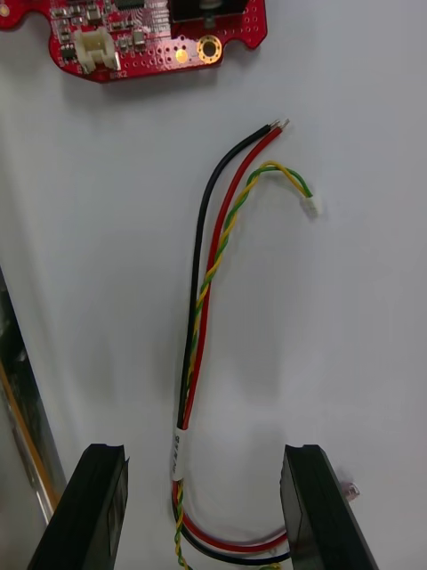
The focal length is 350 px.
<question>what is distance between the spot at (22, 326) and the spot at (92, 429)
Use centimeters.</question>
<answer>4.4</answer>
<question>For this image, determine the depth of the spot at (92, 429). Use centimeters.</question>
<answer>12.4</answer>
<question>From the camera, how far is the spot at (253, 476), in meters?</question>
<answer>0.130</answer>
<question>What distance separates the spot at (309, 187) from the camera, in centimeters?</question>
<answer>10.0</answer>
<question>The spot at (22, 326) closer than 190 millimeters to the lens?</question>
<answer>yes</answer>
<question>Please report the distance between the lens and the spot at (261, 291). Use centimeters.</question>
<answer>10.9</answer>
